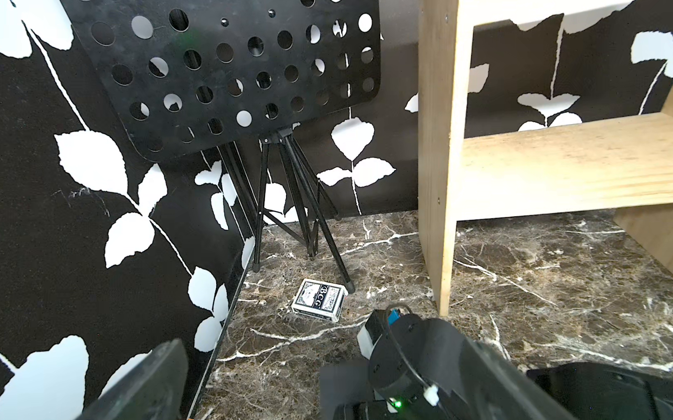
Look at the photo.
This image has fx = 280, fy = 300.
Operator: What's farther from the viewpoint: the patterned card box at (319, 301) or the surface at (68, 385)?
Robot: the patterned card box at (319, 301)
